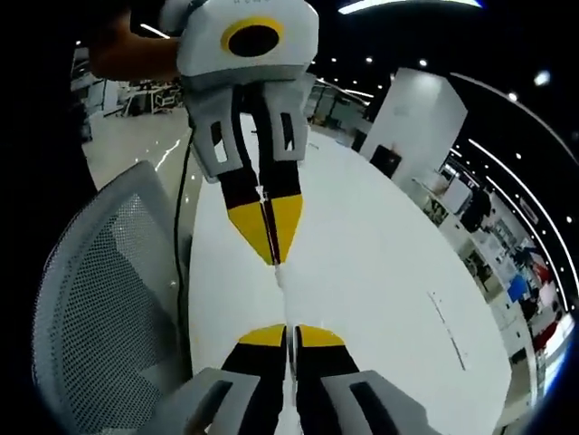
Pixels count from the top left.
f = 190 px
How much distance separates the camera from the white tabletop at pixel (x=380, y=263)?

45.1 cm.

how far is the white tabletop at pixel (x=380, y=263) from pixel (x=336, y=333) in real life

25.3 cm.

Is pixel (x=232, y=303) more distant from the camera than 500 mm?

No.

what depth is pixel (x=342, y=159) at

111.4 cm.

